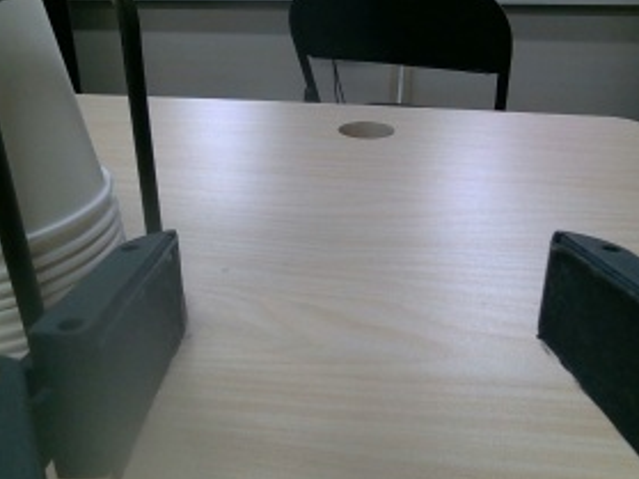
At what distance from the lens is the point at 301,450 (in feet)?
0.52

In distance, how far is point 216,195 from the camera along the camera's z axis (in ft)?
1.05

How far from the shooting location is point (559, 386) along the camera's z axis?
0.18 meters

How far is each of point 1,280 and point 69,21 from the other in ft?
5.71

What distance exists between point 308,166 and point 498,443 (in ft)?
0.80

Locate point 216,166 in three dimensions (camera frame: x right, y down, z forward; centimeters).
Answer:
(-7.5, -5.4, 36.3)

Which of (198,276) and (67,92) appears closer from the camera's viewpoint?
(67,92)

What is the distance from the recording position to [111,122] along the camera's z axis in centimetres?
45.6

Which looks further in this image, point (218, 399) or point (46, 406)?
point (218, 399)

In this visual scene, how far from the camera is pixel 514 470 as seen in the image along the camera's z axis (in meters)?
0.15

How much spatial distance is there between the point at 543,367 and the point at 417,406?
0.05m

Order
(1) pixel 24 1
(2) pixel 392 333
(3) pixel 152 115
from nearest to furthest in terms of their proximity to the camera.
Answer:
(1) pixel 24 1 < (2) pixel 392 333 < (3) pixel 152 115

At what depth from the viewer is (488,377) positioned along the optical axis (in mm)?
184

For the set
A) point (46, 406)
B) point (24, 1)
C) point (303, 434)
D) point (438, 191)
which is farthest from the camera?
point (438, 191)

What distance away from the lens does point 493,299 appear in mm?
225

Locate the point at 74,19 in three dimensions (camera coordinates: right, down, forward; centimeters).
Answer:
(-78.7, -70.7, 157.0)

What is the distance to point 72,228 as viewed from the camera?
156 millimetres

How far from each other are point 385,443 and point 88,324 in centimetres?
11.9

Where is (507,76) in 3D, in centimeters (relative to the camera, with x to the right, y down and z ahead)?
(35.0, -30.4, 92.0)

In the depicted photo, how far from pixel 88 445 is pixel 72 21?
6.024 feet

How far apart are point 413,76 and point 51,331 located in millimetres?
1572

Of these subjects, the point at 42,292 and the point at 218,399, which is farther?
the point at 218,399

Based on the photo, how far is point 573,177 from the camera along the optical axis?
0.35 m
